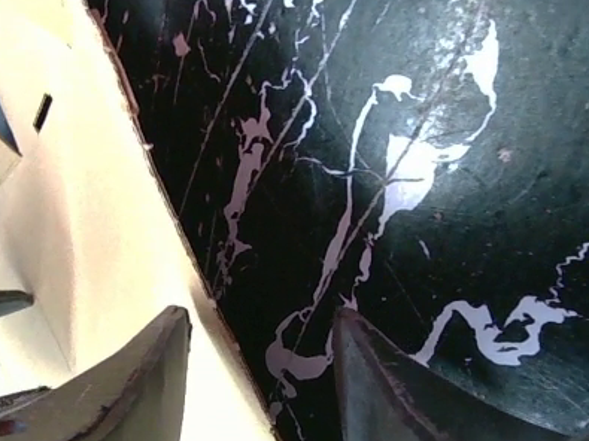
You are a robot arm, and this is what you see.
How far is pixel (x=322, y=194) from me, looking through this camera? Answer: Around 15.4 cm.
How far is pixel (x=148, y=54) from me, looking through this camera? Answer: Around 18.2 cm.
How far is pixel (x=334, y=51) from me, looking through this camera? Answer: Around 14.1 cm.
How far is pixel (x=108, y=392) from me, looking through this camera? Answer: Around 8.7 cm.
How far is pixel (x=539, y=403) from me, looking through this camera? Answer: Around 13.2 cm.
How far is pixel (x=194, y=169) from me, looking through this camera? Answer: Around 18.3 cm.
